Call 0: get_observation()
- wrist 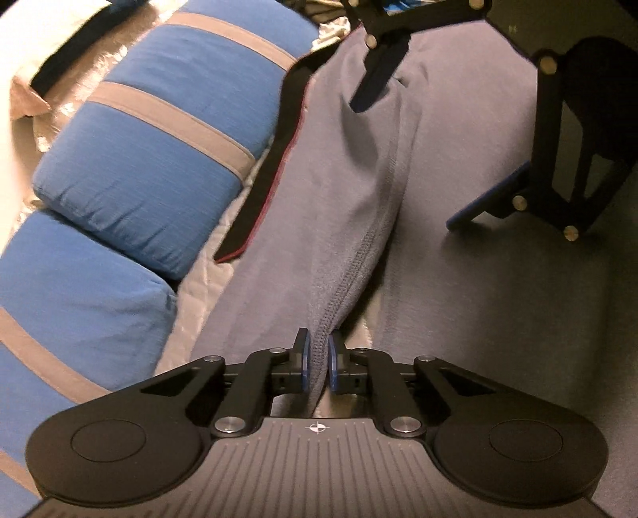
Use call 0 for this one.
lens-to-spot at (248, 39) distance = 412 millimetres
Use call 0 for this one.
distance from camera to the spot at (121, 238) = 349 millimetres
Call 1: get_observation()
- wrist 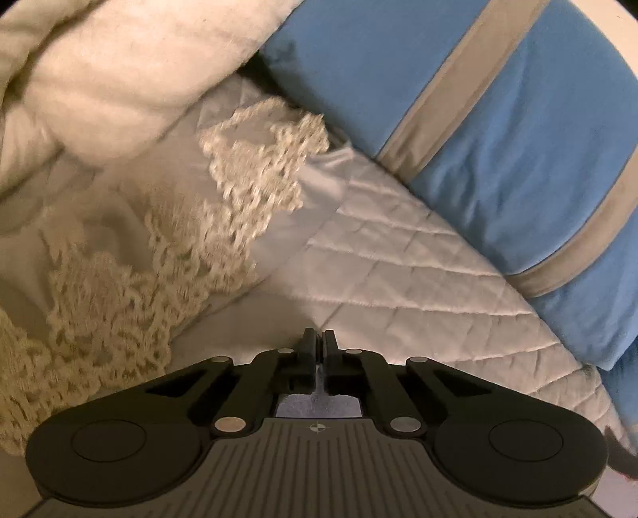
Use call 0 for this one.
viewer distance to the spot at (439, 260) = 166 millimetres
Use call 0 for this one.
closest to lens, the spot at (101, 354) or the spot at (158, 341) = the spot at (101, 354)
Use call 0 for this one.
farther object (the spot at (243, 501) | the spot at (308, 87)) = the spot at (308, 87)
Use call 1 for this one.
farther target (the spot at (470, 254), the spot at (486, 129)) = the spot at (470, 254)
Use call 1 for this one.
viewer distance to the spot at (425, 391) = 78 millimetres
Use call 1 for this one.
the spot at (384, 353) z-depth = 190 millimetres
